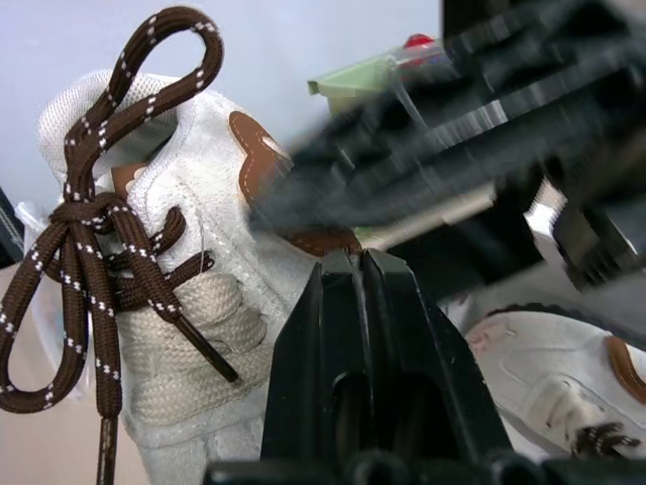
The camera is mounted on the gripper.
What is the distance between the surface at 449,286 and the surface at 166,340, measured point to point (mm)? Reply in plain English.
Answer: Straight-line distance, the surface at 449,286 to the surface at 166,340: 88 mm.
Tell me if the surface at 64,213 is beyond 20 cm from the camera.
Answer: no
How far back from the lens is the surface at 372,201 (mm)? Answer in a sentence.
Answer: From the viewpoint of this photo, the surface at 372,201 is 78 mm away.
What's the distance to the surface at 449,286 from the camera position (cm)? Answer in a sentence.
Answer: The camera sees the surface at 449,286 at a depth of 13.1 cm.
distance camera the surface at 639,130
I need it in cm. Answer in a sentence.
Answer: The surface at 639,130 has a depth from the camera of 7.2 cm.
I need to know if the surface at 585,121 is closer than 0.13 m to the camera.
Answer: yes
